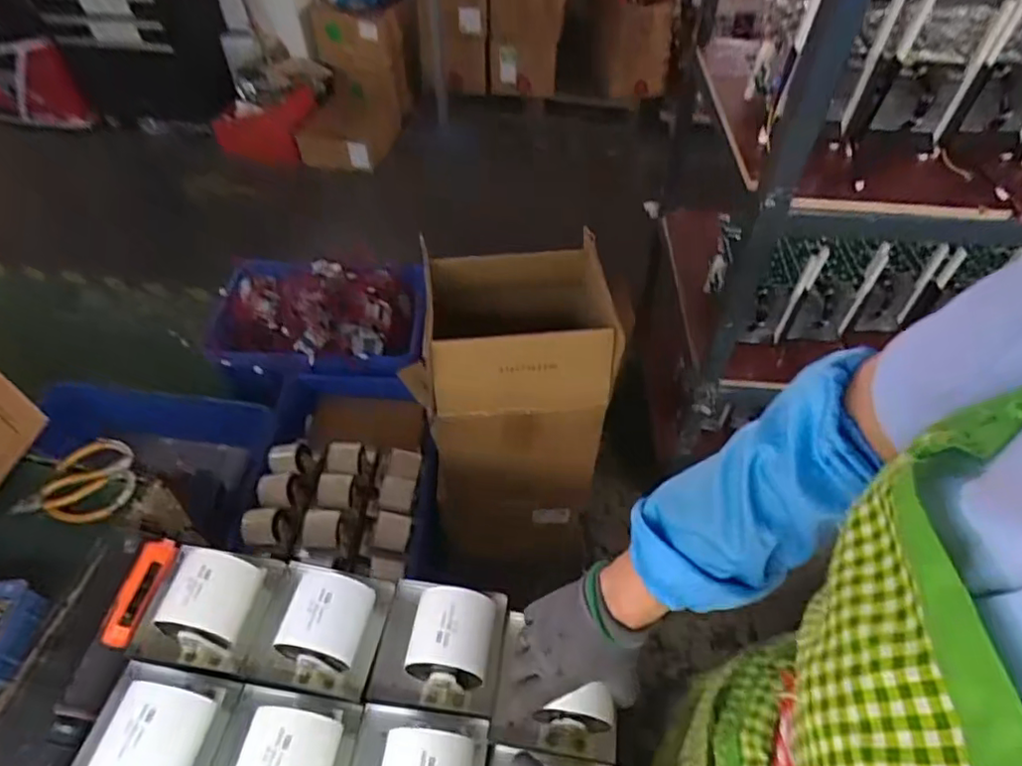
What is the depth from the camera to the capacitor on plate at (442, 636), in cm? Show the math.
Opposite edges: (380, 640), (500, 657)
Real size across the line of sight ~ 12.0 cm
Size in pixels = sqrt((500 - 380)**2 + (657 - 640)**2) = 121 px
Focal length ~ 590 px
Distance = focal length * real size / size in pixels = 590 * 12.0 / 121 = 58.5 cm
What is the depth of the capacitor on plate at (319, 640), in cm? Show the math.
Opposite edges: (336, 571), (300, 690)
Real size across the line of sight ~ 12.7 cm
Size in pixels = sqrt((336 - 300)**2 + (690 - 571)**2) = 124 px
Distance = focal length * real size / size in pixels = 590 * 12.7 / 124 = 60.4 cm
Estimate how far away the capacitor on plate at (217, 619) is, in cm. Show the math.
Opposite edges: (129, 653), (285, 565)
Real size across the line of sight ~ 18.5 cm
Size in pixels = sqrt((285 - 129)**2 + (653 - 565)**2) = 179 px
Distance = focal length * real size / size in pixels = 590 * 18.5 / 179 = 61.0 cm
